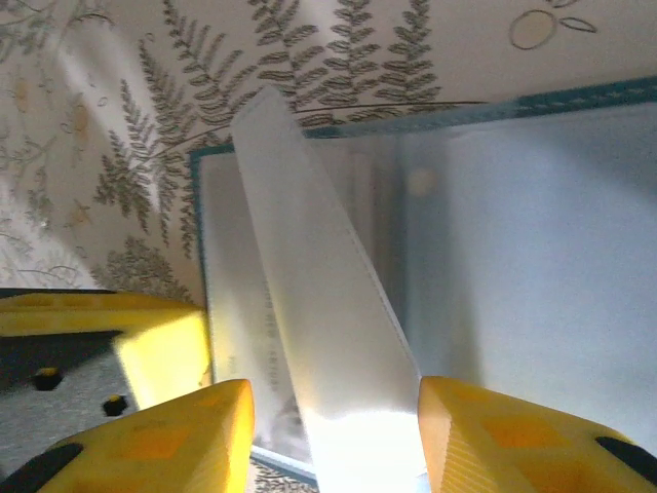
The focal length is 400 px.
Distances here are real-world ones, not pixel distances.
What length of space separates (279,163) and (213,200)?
0.119 feet

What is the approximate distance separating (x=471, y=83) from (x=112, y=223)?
6.00 inches

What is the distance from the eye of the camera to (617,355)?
0.077 m

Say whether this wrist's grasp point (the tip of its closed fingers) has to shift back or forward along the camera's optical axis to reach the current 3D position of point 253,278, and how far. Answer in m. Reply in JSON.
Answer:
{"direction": "forward", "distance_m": 0.035}

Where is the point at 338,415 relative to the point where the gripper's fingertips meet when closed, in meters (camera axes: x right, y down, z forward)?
(0.001, 0.009, 0.012)

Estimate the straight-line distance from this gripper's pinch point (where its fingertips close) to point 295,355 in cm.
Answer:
2.1

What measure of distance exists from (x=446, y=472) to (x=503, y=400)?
18 millimetres

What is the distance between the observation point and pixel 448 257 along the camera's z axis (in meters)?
0.095

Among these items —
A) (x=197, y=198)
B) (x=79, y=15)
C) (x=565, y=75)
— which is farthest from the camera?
(x=79, y=15)

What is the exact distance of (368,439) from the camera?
0.103 metres

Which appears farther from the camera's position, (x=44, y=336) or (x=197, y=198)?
(x=197, y=198)

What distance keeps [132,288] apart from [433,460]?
0.138 meters

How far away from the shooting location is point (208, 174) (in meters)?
0.137

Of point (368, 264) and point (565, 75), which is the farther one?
point (368, 264)

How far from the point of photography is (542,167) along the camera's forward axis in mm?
83

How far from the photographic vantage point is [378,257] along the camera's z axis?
0.344 feet

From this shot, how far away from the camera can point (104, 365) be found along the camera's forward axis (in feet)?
0.334

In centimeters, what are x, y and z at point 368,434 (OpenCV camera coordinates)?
(0.9, 4.8, 10.2)

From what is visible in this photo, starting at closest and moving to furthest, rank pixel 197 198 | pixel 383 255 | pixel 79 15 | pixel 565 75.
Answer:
pixel 565 75, pixel 383 255, pixel 197 198, pixel 79 15

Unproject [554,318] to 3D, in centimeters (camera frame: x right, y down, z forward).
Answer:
(4.6, 1.5, 8.3)

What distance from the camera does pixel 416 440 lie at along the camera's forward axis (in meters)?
0.099

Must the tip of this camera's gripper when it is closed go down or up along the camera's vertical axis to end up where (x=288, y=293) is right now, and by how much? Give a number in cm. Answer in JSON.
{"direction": "up", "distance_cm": 2.3}

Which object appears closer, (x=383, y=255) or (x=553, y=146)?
(x=553, y=146)

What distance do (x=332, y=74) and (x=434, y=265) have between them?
5.8 centimetres

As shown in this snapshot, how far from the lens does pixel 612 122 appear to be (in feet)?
0.254

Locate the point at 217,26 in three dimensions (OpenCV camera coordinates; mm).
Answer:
(-37, -71, 129)

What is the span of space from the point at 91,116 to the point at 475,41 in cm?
16.0
